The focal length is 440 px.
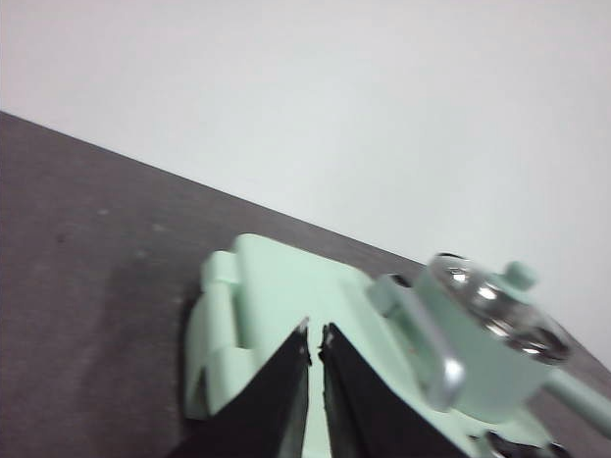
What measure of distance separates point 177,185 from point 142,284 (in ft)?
0.93

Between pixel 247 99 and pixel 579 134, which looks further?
pixel 579 134

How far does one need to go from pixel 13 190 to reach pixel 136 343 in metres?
0.24

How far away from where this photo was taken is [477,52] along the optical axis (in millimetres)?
755

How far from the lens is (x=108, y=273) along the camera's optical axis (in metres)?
0.44

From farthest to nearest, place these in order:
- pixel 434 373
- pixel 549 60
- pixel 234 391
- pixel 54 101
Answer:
pixel 549 60 > pixel 54 101 > pixel 434 373 > pixel 234 391

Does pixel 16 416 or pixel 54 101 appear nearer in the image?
pixel 16 416

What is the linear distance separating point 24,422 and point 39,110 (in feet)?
1.68

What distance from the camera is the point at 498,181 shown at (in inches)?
35.07

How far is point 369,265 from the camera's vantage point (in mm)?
780

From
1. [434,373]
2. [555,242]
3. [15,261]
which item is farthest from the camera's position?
[555,242]

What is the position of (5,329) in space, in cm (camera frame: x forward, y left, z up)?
(32.7, 21.6, -7.2)

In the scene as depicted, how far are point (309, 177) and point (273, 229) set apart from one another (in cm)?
13.1

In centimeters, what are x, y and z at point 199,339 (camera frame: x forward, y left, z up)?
(34.4, 8.1, -8.5)

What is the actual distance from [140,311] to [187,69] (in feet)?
1.32

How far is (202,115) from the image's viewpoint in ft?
2.30

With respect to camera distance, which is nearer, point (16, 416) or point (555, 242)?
point (16, 416)

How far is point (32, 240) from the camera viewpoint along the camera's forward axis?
42.5 cm

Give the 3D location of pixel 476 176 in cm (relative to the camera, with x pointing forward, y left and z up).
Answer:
(87.2, -33.6, 10.4)

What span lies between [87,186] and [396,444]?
57.6 centimetres

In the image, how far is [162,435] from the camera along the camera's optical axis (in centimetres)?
31.3

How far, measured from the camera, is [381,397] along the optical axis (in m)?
0.08

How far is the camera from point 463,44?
0.74 meters
